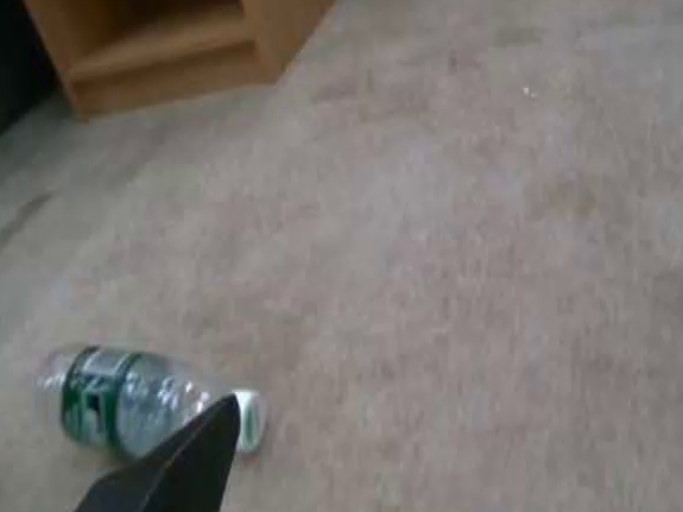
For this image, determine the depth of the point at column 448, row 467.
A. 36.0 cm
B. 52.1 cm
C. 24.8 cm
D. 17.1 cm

A

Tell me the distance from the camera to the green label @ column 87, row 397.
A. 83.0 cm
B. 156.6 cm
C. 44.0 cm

C

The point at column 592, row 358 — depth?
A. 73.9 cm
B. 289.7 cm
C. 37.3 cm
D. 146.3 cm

C

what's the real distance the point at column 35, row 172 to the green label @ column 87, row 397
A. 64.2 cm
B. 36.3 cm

A

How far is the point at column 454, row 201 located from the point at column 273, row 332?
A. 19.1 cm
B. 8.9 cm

A

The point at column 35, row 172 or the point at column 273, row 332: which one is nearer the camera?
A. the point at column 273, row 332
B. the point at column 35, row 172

A

